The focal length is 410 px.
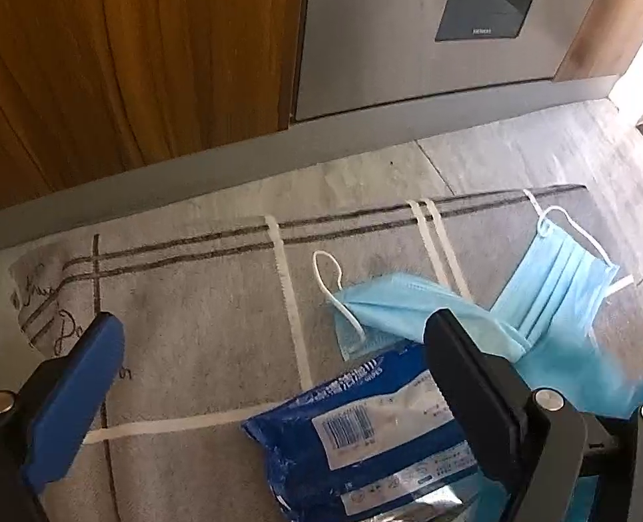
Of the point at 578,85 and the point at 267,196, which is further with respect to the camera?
the point at 578,85

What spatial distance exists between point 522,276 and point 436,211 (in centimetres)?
9.1

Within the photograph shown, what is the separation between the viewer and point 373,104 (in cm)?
56.2

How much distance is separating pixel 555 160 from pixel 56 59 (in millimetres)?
851

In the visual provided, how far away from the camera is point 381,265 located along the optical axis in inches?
11.69

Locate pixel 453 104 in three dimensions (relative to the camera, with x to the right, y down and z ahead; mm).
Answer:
(230, -257, 634)

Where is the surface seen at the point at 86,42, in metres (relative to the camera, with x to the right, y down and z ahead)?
(-0.208, -0.194, 0.285)

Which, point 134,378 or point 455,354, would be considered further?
point 134,378

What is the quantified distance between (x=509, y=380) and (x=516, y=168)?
0.72m

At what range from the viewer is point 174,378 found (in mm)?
236

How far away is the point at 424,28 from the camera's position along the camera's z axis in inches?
17.78

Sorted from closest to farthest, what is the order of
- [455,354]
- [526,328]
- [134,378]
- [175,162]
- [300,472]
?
[455,354] < [300,472] < [134,378] < [526,328] < [175,162]

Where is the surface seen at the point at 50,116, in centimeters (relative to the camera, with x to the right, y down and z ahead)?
(-27.3, -14.1, 33.1)

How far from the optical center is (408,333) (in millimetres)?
235

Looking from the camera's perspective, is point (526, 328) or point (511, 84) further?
point (511, 84)

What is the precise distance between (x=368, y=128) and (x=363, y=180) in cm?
8.1

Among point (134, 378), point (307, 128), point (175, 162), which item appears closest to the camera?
point (134, 378)

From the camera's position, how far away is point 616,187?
2.387 feet

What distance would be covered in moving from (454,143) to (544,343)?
0.51m

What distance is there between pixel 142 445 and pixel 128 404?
2.7 centimetres

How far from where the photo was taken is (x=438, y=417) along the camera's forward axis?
8.49 inches

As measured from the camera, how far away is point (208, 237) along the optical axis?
286 mm

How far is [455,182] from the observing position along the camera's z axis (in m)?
0.65
